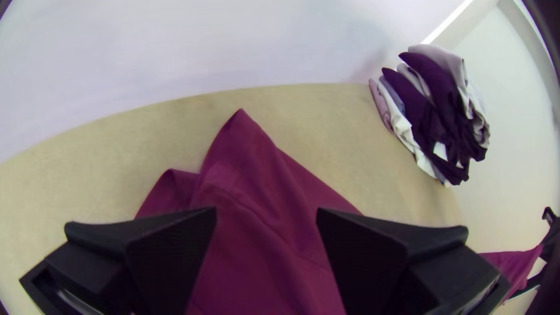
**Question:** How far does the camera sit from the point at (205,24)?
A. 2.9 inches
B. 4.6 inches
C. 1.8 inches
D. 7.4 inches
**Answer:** D.

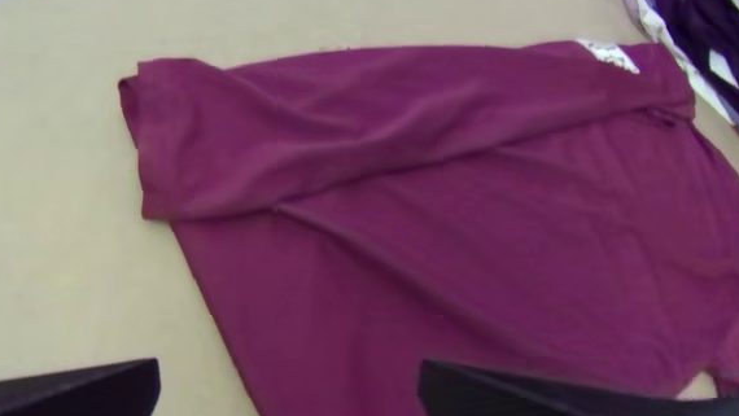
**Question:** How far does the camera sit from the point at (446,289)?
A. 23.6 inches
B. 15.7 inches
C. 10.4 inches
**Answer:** C.

